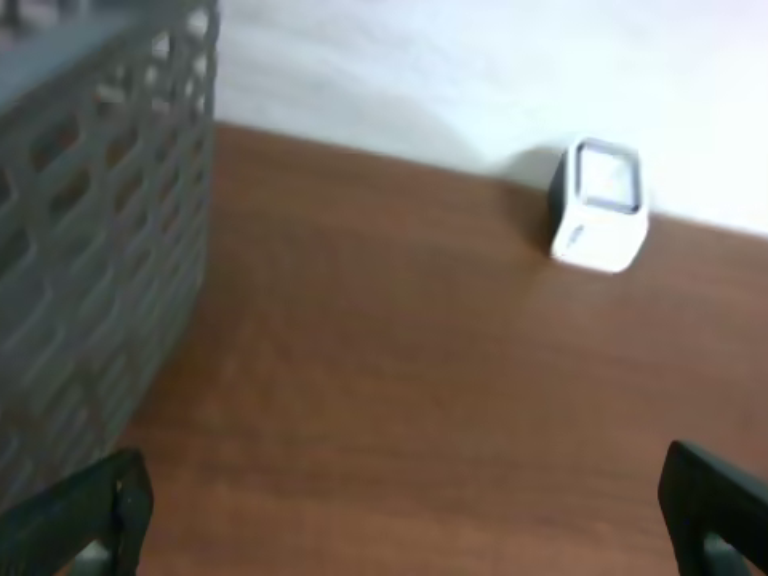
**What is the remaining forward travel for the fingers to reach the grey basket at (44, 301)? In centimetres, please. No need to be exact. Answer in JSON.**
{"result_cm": 9}

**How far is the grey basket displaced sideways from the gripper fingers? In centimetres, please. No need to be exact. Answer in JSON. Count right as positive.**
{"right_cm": -13}

